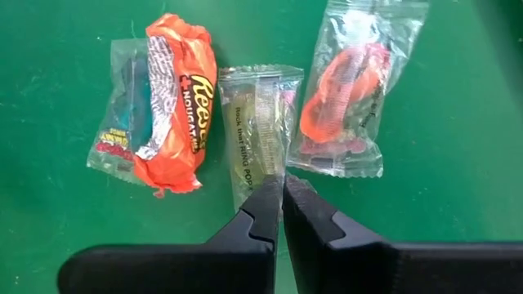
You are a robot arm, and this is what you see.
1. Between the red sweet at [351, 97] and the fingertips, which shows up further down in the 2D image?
the fingertips
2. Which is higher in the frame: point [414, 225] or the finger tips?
the finger tips
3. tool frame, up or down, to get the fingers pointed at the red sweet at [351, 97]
up
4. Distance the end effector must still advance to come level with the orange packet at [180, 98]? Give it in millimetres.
17 mm
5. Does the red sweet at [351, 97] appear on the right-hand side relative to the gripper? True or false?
true
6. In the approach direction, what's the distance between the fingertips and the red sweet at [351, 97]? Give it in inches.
0.4 in
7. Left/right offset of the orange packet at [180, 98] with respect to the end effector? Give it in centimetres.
left: 4.4 cm
